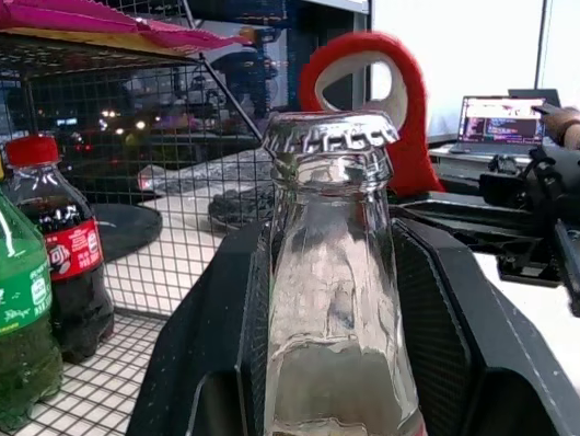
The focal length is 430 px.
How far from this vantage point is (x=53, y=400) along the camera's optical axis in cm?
27.5

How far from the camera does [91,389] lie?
0.938ft

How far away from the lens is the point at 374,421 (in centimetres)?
9.1

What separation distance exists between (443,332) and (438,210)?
0.116 meters

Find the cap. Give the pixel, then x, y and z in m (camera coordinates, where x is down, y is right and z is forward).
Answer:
(328, 132), at (-0.017, 0.008, 0.086)

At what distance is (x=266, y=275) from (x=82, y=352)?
0.284 meters

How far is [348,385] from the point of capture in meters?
0.089

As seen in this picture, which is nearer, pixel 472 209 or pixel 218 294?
pixel 218 294

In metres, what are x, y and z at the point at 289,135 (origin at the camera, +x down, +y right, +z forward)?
(-0.017, 0.000, 0.089)

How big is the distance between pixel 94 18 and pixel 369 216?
17.6cm

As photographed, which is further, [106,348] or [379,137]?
[106,348]

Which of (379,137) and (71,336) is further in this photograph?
(71,336)

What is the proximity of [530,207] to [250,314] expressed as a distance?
0.485ft

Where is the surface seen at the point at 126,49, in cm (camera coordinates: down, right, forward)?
(-9.3, -9.0, 23.4)

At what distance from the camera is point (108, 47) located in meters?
0.222

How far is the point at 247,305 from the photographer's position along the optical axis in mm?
67

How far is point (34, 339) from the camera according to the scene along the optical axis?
25.8cm

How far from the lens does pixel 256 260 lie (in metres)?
0.083
